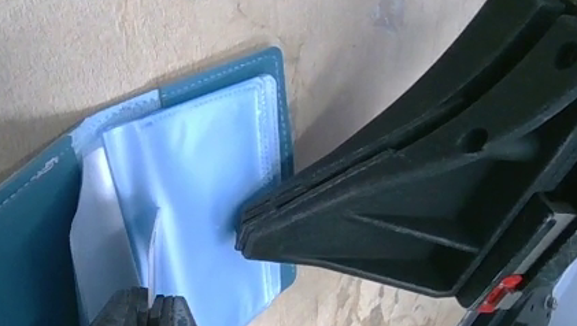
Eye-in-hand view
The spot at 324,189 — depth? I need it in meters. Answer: I'd estimate 0.204 m.
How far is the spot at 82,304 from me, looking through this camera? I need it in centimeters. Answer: 15.8 cm, roughly.
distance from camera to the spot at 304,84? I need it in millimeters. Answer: Approximately 251 mm.
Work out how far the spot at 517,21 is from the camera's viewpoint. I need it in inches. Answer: Depth: 7.9 in.
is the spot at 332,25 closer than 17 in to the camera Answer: Yep.
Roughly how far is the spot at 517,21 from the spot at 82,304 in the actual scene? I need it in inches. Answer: Looks like 6.2 in.
